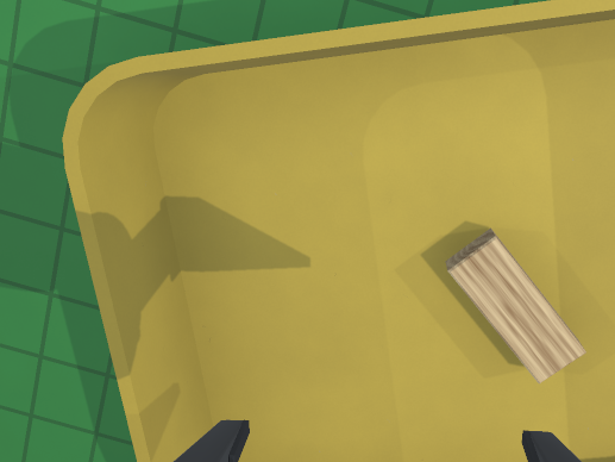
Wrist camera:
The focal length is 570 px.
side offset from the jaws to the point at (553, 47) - 2.7 in to the right
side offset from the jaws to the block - 2.1 in to the right
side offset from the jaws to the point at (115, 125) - 4.0 in to the left
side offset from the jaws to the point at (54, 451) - 6.7 in to the left
